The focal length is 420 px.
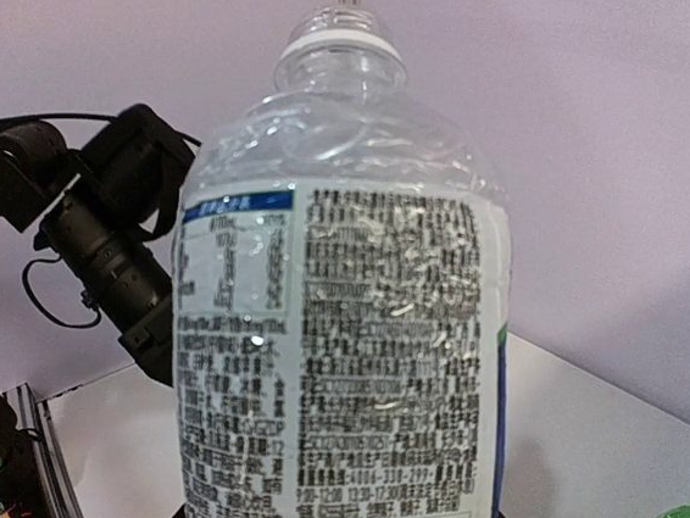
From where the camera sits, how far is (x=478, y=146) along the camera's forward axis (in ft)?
2.138

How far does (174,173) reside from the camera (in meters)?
0.253

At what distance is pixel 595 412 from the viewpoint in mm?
509

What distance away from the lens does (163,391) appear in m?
0.562

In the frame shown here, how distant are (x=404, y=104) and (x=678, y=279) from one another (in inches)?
23.58

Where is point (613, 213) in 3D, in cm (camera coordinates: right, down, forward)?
(38.6, -6.6, 51.1)

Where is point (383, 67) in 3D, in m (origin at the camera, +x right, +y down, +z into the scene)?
(0.009, -0.044, 0.088)

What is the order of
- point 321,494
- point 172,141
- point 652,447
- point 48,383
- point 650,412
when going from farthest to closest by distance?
point 48,383 > point 650,412 > point 652,447 > point 172,141 > point 321,494

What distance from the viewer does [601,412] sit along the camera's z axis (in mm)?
507

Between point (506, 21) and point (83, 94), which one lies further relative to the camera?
point (506, 21)

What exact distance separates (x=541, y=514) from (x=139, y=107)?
1.809 ft

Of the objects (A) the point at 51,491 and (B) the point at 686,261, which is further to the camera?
(B) the point at 686,261

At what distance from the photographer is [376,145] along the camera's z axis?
0.061 metres

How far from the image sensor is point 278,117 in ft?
0.211

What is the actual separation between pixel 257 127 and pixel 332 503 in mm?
57

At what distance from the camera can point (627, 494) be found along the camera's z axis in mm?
379

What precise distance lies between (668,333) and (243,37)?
2.684 feet

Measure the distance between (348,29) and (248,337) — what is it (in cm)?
7.4

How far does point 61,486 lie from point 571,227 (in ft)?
2.623

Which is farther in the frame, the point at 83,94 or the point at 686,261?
the point at 83,94

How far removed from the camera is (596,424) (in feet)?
1.599

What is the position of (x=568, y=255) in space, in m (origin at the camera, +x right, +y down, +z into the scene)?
(0.348, -0.007, 0.585)

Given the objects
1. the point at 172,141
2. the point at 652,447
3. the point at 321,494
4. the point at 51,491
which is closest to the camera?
the point at 321,494
